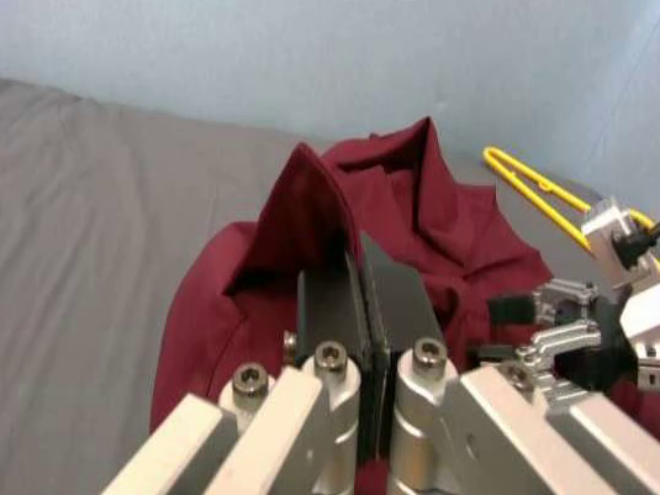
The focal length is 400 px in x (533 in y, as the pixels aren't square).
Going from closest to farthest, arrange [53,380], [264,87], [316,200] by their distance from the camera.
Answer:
[316,200]
[53,380]
[264,87]

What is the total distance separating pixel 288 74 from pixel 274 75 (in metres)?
0.03

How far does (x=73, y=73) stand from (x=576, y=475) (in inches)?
26.10

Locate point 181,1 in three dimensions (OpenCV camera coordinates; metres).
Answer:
(-0.202, -0.249, 0.535)

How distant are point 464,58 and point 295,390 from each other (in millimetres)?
748

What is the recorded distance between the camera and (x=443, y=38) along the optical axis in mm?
711

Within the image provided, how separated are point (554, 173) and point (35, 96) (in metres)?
0.92

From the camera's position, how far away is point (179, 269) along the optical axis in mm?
394

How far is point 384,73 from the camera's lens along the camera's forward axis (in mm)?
725

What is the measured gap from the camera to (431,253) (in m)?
0.48

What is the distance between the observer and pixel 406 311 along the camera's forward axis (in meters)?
0.11

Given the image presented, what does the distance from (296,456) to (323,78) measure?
0.68 metres

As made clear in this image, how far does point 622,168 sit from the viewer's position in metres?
0.74

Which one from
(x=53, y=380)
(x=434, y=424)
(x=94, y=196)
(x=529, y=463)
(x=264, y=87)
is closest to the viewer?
(x=529, y=463)

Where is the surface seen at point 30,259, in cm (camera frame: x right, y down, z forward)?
(-27.7, 0.8, 35.3)

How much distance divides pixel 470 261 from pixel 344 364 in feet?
1.41

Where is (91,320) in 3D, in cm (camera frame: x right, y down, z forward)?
(-20.5, 4.7, 33.0)

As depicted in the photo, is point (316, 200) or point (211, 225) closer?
point (316, 200)

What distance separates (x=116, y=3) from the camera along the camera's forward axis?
521 millimetres

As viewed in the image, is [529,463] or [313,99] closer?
[529,463]

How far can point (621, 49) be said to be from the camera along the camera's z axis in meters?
0.75

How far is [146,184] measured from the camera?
0.47 metres

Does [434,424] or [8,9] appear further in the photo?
[8,9]
